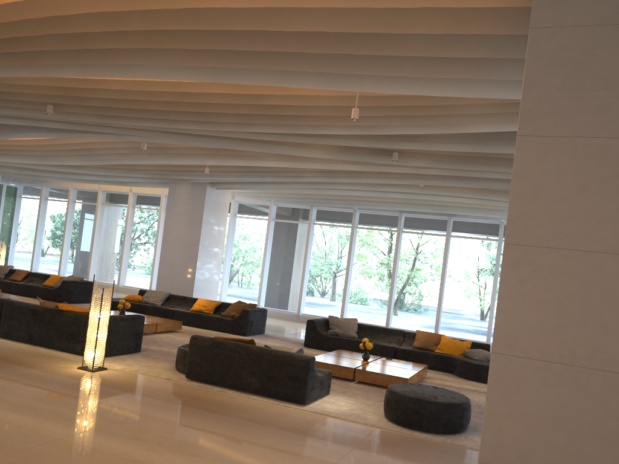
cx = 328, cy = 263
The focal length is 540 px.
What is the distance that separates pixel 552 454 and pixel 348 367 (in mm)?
5138

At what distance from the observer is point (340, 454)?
4.76 meters

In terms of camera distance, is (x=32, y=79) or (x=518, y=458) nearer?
(x=518, y=458)

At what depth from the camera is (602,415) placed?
2.83 meters

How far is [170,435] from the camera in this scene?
4.70 metres

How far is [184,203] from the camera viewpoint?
14874mm

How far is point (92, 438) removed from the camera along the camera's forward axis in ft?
14.4

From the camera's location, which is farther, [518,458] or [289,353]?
[289,353]

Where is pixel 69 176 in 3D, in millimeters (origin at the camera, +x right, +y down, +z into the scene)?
(-8041, -2698, 16652)

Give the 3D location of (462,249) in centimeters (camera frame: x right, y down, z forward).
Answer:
(371, -38, 1476)

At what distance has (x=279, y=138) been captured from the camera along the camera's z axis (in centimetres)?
826

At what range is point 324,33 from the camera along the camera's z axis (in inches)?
202

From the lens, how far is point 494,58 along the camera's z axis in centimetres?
505

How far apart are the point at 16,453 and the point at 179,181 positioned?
11.3 m

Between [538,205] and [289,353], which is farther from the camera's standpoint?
[289,353]

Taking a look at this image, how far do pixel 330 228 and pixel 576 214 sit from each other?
1332 cm

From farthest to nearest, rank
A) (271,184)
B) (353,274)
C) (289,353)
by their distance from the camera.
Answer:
(353,274), (271,184), (289,353)

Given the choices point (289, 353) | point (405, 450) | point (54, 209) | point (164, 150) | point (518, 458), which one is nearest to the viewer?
point (518, 458)

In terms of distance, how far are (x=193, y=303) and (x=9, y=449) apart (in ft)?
28.8

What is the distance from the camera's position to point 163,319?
10.8m

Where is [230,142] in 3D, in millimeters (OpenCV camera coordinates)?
(-1651, -2023, 9028)

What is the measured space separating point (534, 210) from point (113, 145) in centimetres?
1091

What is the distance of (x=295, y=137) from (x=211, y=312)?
539 centimetres
